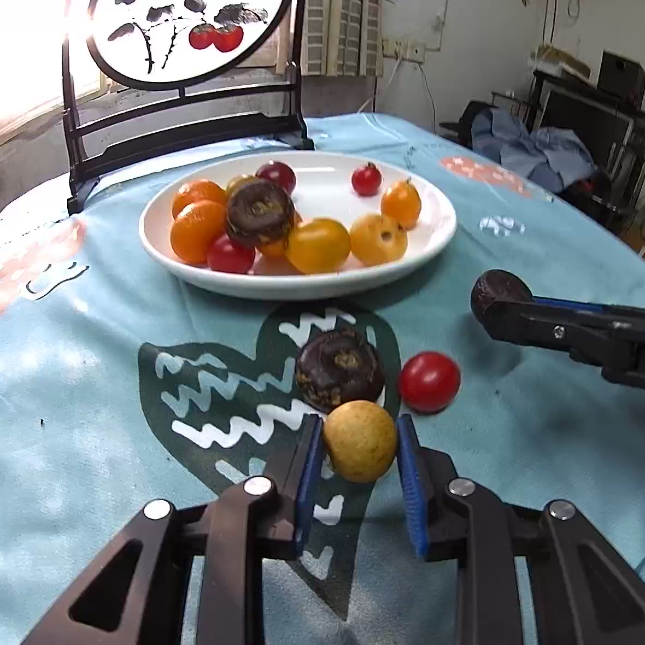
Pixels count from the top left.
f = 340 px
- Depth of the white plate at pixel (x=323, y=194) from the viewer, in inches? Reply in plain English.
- The range from the camera to the white plate at pixel (x=323, y=194) is 12.3 inches.
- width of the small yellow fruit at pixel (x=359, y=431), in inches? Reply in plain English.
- A grasp on the small yellow fruit at pixel (x=359, y=431) requires a jaw opening of about 0.9 inches.
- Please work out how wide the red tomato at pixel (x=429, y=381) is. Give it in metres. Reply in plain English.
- To fit around the red tomato at pixel (x=429, y=381), the fingers should spread 0.028 metres.
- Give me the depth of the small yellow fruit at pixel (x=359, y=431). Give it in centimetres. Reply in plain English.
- From the lens, the small yellow fruit at pixel (x=359, y=431) is about 10.8 centimetres away.
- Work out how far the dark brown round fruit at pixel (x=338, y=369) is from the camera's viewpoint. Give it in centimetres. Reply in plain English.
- The distance from the camera to the dark brown round fruit at pixel (x=338, y=369) is 15.1 centimetres.
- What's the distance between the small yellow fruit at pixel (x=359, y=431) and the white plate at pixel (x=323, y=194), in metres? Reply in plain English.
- The direct distance between the small yellow fruit at pixel (x=359, y=431) and the white plate at pixel (x=323, y=194) works out to 0.271 metres.
